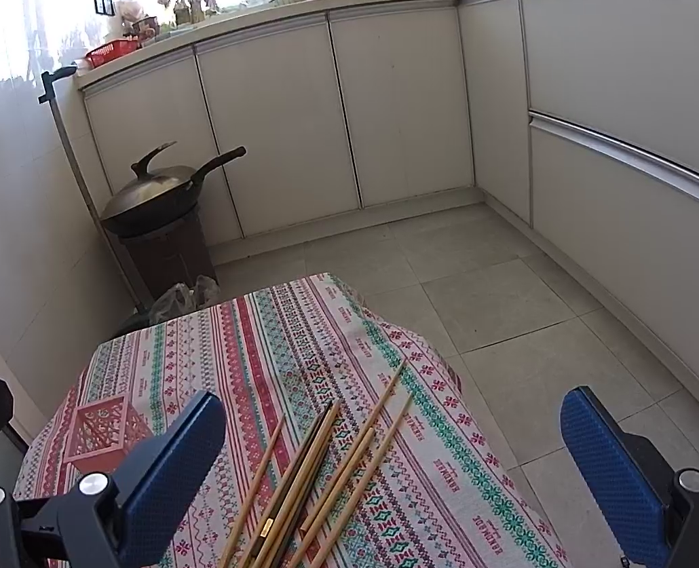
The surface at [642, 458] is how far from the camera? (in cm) Depth: 6.8 centimetres.
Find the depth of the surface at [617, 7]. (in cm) Estimated at 46.9 centimetres.
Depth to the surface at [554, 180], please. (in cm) I'd say 87.1 centimetres.
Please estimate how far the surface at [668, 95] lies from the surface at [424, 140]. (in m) approx 0.890 metres
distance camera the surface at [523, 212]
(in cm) Approximately 108.1 centimetres.
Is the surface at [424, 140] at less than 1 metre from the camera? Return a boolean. False
